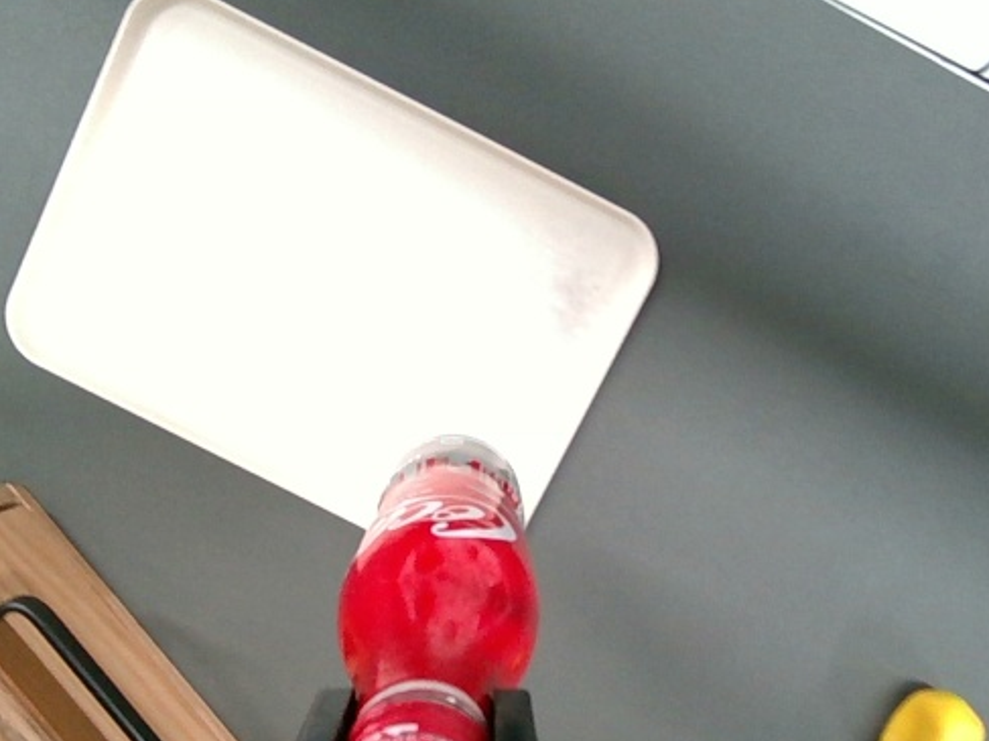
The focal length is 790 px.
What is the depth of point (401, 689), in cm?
13.0
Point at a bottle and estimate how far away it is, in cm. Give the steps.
Location: (437, 595)
Opposite edges: (345, 660), (527, 663)
Apparent size = sqrt((527 - 345)**2 + (663 - 660)**2) = 182 px
Actual size ~ 3.8 cm
Distance = focal length * actual size / apparent size = 790 * 3.8 / 182 = 16.5 cm
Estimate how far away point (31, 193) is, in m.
0.521
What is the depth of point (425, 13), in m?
0.503
